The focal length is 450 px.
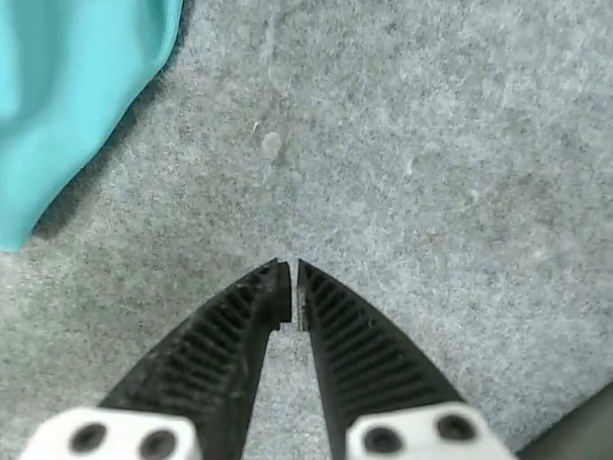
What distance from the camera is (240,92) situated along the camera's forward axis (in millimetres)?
195

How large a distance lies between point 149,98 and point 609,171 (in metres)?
0.202

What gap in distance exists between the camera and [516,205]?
0.200 m

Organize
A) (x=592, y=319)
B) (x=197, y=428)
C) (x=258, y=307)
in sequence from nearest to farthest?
1. (x=197, y=428)
2. (x=258, y=307)
3. (x=592, y=319)

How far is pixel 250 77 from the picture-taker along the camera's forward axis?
0.193 m

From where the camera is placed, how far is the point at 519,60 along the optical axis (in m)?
0.187

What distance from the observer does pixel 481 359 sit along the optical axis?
217 mm

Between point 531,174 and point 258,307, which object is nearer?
point 258,307

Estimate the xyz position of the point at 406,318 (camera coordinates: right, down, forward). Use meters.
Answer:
(0.048, 0.042, 0.214)

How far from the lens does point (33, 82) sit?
7.43 inches

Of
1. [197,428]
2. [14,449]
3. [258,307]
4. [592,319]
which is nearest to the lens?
[197,428]

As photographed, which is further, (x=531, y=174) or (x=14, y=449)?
(x=14, y=449)

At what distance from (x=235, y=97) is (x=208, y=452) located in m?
0.152

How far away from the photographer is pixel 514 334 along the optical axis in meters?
0.214

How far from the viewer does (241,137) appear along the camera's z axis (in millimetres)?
199

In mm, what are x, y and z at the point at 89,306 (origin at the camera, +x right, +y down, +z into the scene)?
(-107, 37, 220)

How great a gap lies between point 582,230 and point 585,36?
0.082 m

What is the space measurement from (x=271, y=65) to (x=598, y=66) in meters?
0.136

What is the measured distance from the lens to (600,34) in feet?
0.600

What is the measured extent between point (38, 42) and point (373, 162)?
5.89 inches

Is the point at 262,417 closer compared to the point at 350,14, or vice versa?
the point at 350,14

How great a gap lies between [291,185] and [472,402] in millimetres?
138

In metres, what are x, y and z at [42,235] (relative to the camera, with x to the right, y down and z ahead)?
(-0.126, 0.003, 0.214)
